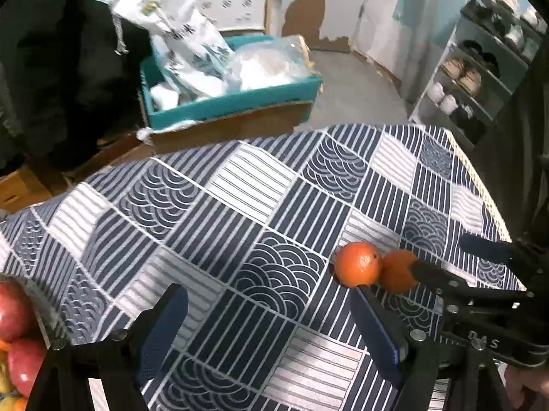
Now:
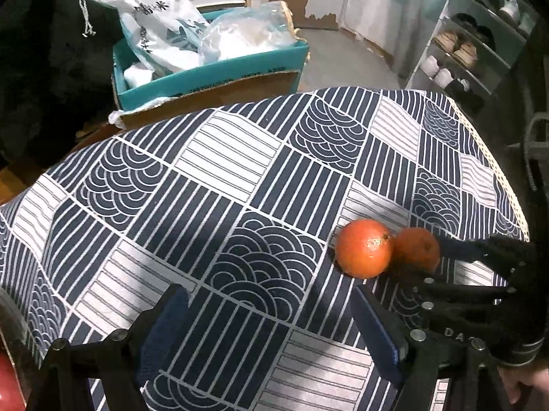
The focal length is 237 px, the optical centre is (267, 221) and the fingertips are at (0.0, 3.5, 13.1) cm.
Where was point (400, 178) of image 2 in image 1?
[394, 207]
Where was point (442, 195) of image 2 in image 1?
[431, 222]
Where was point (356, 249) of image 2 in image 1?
[351, 265]
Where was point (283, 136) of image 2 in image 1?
[297, 169]
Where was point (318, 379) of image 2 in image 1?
[316, 368]
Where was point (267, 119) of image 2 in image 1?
[284, 154]
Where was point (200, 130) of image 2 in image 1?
[230, 160]
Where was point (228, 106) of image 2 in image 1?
[251, 139]
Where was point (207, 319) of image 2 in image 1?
[230, 314]
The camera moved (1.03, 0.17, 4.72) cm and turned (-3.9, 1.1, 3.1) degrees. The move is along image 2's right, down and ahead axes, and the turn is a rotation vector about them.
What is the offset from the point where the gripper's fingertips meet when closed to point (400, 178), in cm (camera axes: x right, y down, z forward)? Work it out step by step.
Match in image 1: (394, 207)
Lens distortion: too large to triangulate
Estimated depth ≈ 22.6 cm
Right of the camera ≈ 14.5 cm
Down from the camera ≈ -4.7 cm
From the fingertips = (right, down, depth) - fingertips = (14.5, -4.7, 22.6) - (0.0, 3.5, 13.1) = (14.5, -8.2, 9.5) cm
Would the fingertips close on that exact spot? no
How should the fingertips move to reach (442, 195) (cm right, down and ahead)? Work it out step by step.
Match in image 1: (431, 222)
Lens distortion: too large to triangulate
Estimated depth ≈ 22.3 cm
Right of the camera ≈ 20.8 cm
Down from the camera ≈ -3.1 cm
From the fingertips = (right, down, depth) - fingertips = (20.8, -3.1, 22.3) - (0.0, 3.5, 13.1) = (20.8, -6.6, 9.2) cm
Would the fingertips close on that exact spot? no
